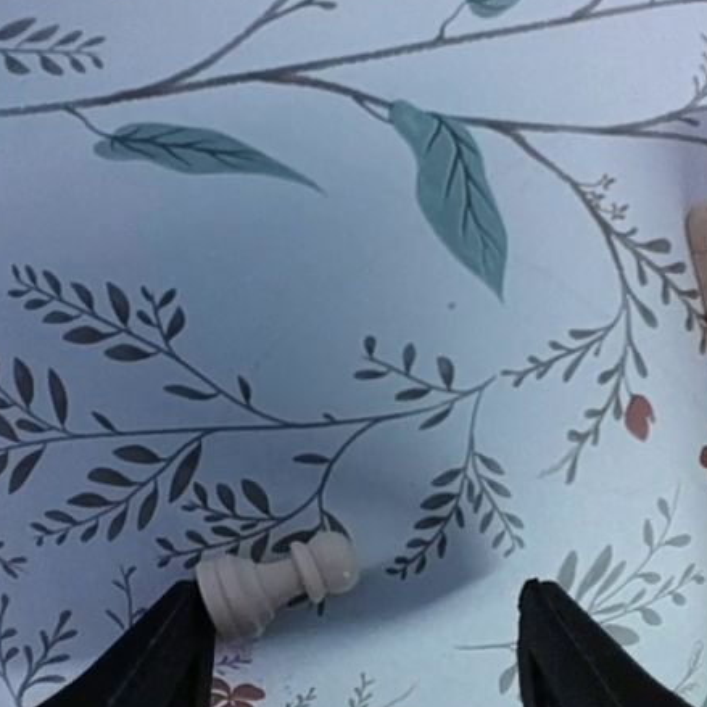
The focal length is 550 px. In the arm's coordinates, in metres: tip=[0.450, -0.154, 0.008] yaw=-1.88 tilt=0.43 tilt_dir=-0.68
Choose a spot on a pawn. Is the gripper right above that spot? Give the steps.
Pawn: pixel (245, 590)
Spot straight below the gripper: (361, 593)
Error right in the picture ≈ -0.022 m
Error up in the picture ≈ 0.002 m
Picture right, in the arm's axes = (cos(yaw), sin(yaw)) = (cos(-1.88), sin(-1.88)) = (-0.304, -0.953)
Picture up, in the arm's axes = (-sin(yaw), cos(yaw)) = (0.953, -0.304)
Move = error right × picture right + error up × picture up = -0.022 × (-0.304, -0.953) + 0.002 × (0.953, -0.304) = (0.009, 0.020) m
New position = tip + move = (0.450, -0.154) + (0.009, 0.020) = (0.459, -0.134) m
Length of the move = √(0.009² + 0.020²) = 0.022 m
Lined up (within 0.02 m)? 0.022 ≥ 0.02, so no
